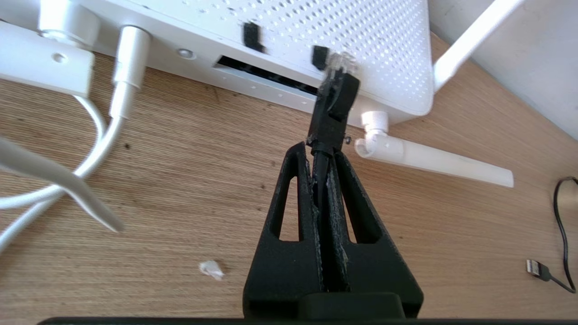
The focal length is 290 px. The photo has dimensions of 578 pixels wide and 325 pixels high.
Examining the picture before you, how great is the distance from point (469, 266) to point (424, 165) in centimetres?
10.8

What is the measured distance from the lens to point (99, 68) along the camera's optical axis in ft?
0.355

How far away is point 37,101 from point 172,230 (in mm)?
62

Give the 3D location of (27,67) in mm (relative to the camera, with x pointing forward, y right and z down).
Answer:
(79, -72, -26)

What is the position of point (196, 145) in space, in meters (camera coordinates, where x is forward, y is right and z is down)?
(0.122, -0.040, -0.008)

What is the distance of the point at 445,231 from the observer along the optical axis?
8.33 inches

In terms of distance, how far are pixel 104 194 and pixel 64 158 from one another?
17 millimetres

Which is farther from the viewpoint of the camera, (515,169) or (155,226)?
(515,169)

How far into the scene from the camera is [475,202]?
23.9 cm

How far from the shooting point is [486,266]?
0.766 feet

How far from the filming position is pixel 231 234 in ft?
0.401

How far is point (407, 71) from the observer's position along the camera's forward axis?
154mm

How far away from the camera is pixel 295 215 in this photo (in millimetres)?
158

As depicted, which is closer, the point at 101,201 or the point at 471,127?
the point at 101,201

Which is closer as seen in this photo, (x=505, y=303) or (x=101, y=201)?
(x=101, y=201)

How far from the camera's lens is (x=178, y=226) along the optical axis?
112mm

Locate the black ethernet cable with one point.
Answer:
[321,171]

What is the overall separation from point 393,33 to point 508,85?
0.231 metres
